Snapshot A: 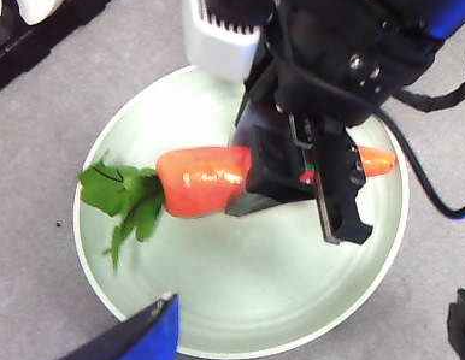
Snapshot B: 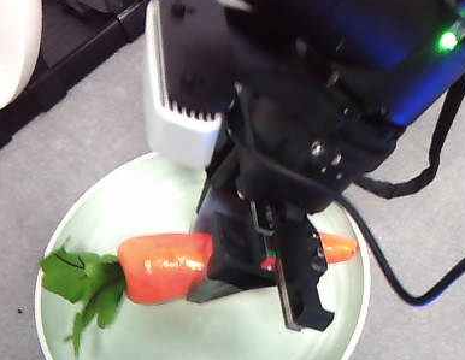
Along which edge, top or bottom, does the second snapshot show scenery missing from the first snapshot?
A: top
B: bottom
A
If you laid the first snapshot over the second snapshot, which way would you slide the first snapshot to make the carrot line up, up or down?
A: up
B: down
B
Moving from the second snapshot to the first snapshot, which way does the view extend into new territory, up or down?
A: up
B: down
B
